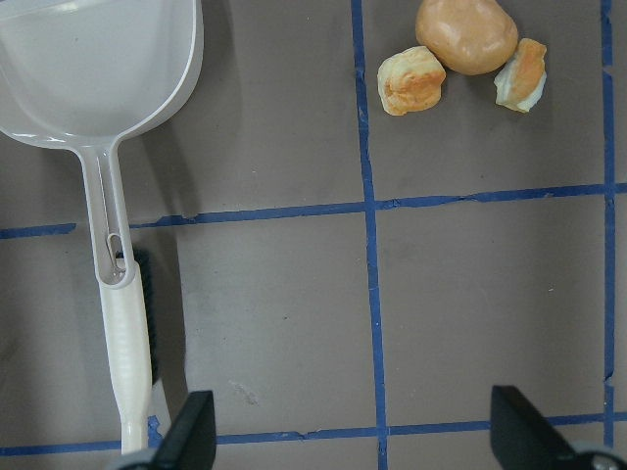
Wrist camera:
Q: How far does the camera sit from the dustpan handle near x=99, y=161?
A: About 39.8 centimeters
Q: how long is the dustpan handle near x=99, y=161
A: About 12.6 centimeters
